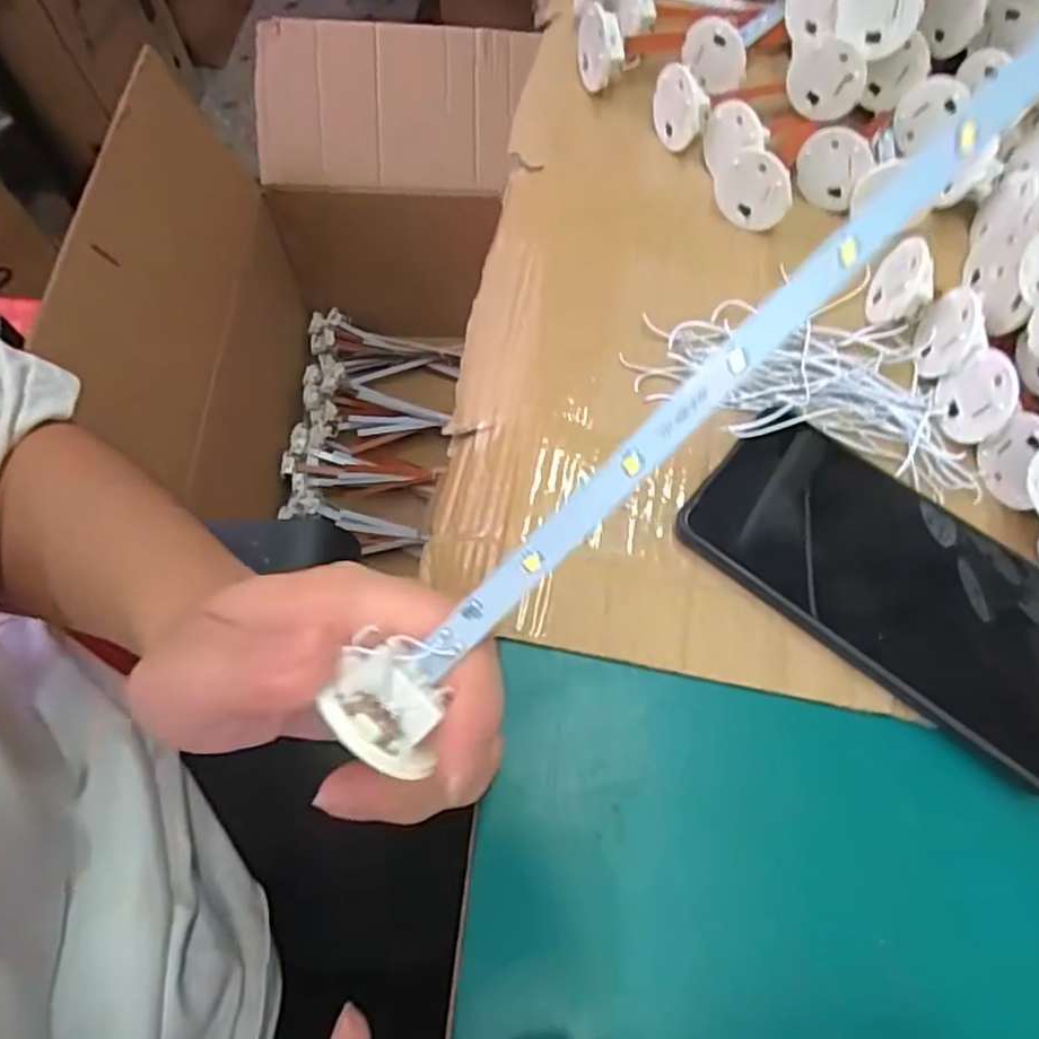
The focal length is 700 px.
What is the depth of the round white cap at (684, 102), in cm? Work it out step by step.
Edge pixels: (680, 63), (680, 153)
Physical span: about 4.7 cm
Span in pixels = 153 - 63 = 90 px
Distance = focal length * physical span / span in pixels = 700 * 4.7 / 90 = 36.6 cm
